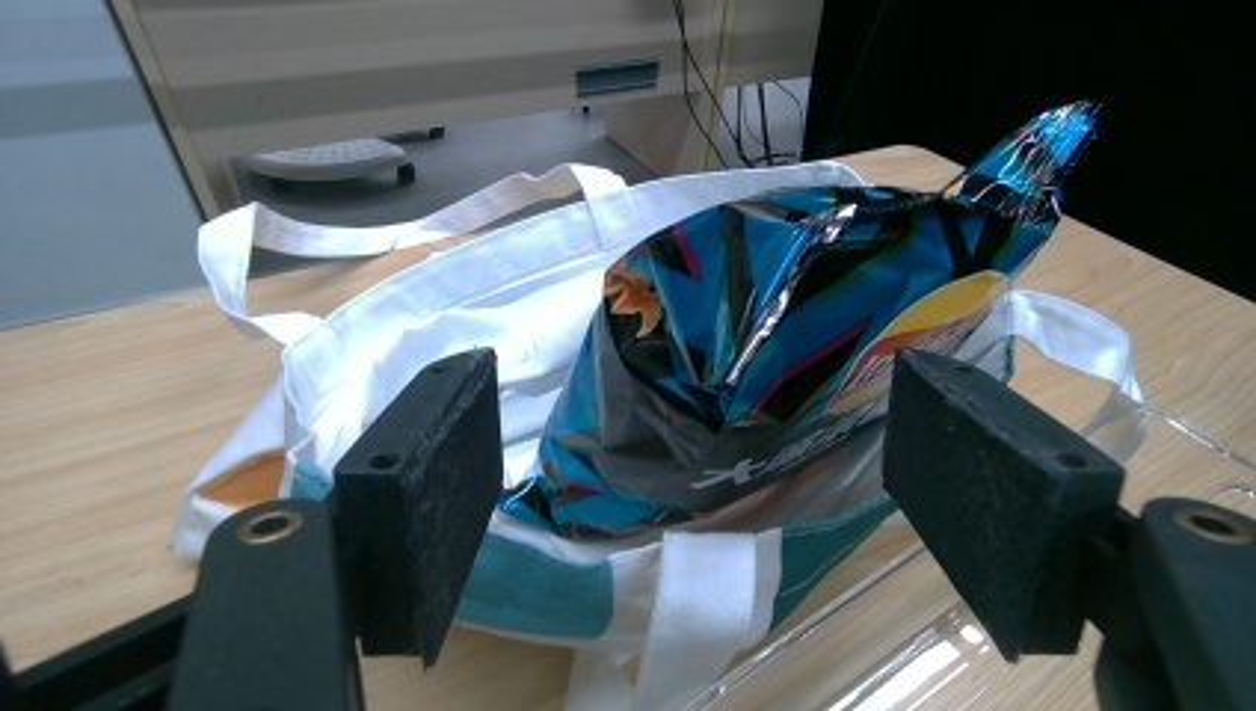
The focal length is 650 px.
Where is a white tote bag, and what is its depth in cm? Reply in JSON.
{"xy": [617, 599], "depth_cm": 16.1}
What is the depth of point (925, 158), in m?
0.64
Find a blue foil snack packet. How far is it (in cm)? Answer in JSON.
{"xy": [768, 300], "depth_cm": 14.1}
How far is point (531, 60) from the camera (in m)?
1.35
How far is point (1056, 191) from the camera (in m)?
0.17
